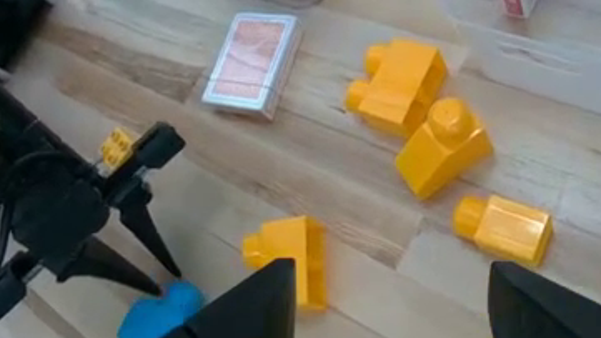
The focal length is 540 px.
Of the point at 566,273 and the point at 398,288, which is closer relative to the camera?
the point at 566,273

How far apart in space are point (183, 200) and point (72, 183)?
13.9cm

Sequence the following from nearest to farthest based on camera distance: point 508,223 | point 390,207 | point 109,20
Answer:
point 508,223 → point 390,207 → point 109,20

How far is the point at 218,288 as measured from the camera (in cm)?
43.6

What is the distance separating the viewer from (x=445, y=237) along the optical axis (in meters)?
0.367

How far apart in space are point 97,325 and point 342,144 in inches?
10.40

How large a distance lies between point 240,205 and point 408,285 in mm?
159

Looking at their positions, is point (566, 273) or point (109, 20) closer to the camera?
point (566, 273)

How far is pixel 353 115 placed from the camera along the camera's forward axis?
0.434 m

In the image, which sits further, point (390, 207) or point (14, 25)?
point (14, 25)

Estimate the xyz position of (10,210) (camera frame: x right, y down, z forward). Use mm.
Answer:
(-181, 26, 355)

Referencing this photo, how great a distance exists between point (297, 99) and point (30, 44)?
0.386 m

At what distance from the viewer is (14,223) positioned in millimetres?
350

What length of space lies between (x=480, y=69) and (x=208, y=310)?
363mm

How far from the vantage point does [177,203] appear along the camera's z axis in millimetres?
485

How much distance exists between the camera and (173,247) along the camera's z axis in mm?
471

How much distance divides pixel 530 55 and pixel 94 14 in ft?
1.630

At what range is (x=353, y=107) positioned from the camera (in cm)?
41.0

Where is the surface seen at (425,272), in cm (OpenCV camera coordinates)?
(8.6, 7.1, 36.5)

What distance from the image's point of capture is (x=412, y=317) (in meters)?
0.359

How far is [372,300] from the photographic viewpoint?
0.376 meters

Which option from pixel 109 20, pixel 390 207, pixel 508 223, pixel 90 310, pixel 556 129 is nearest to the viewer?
pixel 508 223

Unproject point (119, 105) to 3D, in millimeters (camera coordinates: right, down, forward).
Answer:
(-180, -63, 563)
